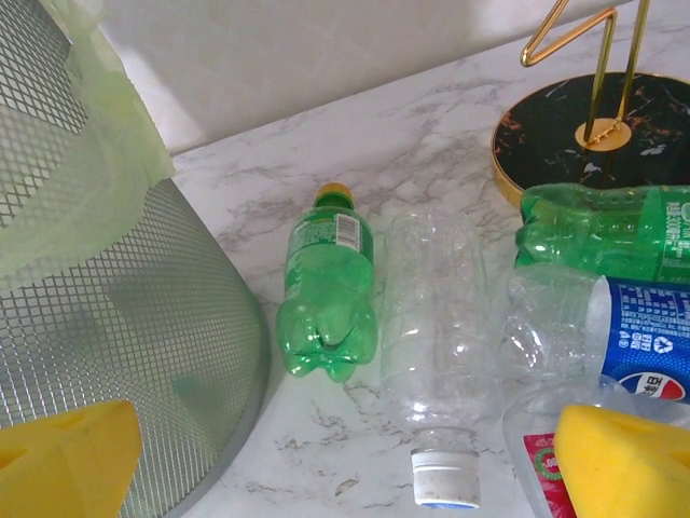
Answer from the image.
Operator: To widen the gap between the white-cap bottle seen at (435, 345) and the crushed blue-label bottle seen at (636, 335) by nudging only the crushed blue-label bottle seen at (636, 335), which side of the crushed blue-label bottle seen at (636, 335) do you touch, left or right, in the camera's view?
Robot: Left
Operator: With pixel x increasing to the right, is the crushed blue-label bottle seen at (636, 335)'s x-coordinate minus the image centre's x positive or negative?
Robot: Positive
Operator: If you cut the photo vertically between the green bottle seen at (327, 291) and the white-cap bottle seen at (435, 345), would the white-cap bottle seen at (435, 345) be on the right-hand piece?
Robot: Yes
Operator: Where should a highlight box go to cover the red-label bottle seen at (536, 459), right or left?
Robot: Right
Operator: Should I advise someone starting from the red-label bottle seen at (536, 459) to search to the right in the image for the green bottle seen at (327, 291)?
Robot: No
